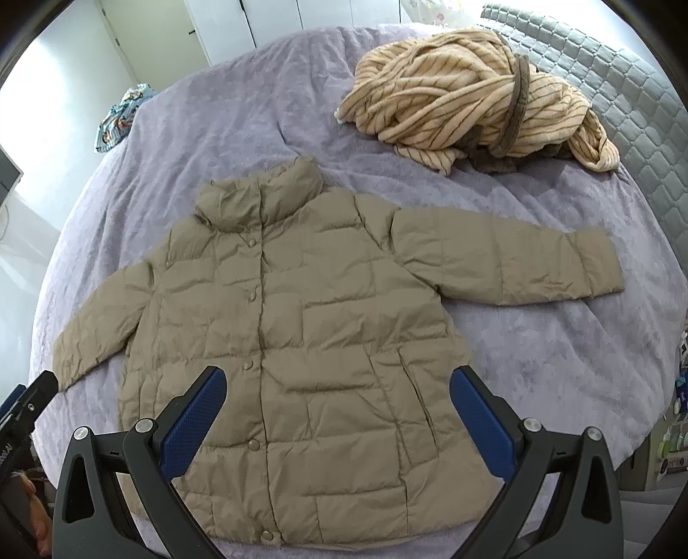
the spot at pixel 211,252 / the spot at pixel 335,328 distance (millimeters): 257
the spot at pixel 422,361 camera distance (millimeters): 302
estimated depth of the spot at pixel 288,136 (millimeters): 558
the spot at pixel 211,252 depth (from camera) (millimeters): 415
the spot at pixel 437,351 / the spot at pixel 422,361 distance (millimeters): 23
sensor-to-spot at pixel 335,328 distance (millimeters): 330
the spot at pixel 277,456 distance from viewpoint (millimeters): 256
